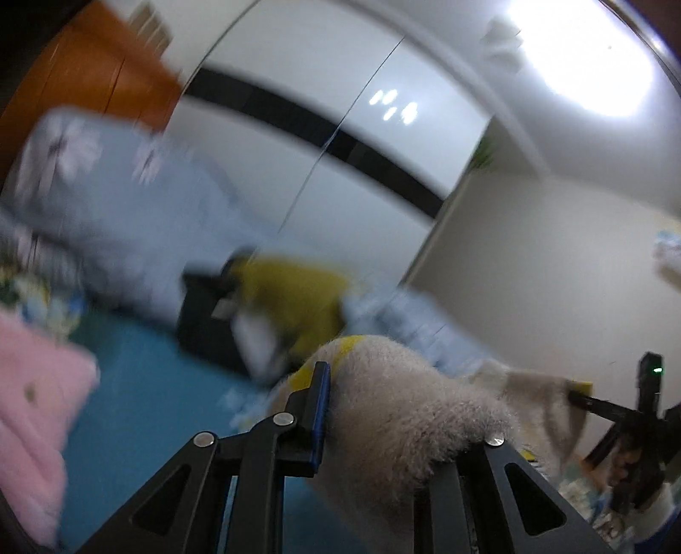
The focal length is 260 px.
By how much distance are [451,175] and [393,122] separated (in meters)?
0.63

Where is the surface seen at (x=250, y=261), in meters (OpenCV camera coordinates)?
(-0.159, -0.065, 0.424)

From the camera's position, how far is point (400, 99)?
4.612 feet

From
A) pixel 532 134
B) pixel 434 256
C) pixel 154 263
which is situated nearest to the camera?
pixel 154 263

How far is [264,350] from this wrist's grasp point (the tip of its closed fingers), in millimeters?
294

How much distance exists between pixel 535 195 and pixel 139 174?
3158mm

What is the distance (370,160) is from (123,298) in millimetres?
1669

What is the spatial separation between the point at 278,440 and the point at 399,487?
3.9 centimetres

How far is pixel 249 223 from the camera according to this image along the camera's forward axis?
1.14 m

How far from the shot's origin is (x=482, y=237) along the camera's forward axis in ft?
8.74

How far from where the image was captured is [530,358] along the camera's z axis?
179.3cm

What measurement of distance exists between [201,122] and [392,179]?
1.35 m

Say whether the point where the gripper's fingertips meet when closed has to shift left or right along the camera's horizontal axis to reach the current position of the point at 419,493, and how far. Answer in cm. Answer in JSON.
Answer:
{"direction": "right", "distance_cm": 2.1}

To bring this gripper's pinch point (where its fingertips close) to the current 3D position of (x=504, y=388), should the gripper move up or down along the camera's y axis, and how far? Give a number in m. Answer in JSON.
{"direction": "down", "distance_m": 0.035}

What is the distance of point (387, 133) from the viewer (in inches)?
59.72

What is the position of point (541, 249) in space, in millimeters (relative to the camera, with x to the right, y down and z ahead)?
(1893, -483, 1953)

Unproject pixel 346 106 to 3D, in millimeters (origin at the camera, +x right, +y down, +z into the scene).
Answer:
(18, -1255, 1368)

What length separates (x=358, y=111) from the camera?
1402 mm

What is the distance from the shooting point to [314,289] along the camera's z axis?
42.9cm

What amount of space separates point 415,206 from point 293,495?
192.5cm

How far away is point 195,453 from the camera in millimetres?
58

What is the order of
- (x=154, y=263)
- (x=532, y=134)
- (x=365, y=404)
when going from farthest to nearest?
(x=532, y=134) > (x=154, y=263) > (x=365, y=404)

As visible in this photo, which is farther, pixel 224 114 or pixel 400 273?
pixel 400 273

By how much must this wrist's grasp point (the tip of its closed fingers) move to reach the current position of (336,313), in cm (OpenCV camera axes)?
(-1.2, -1.2, 28.2)

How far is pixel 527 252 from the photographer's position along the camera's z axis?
209.0 centimetres

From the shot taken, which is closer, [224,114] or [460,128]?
[224,114]
